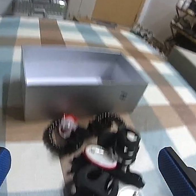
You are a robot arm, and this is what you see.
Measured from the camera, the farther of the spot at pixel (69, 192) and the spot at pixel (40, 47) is the spot at pixel (40, 47).
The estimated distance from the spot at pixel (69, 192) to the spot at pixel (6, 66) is 24.7 centimetres.
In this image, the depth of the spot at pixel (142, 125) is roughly 28.0 centimetres.
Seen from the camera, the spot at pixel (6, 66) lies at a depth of 28.8 centimetres.
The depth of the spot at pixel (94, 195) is 14.1 centimetres.
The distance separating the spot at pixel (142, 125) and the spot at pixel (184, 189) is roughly 21.1 centimetres.
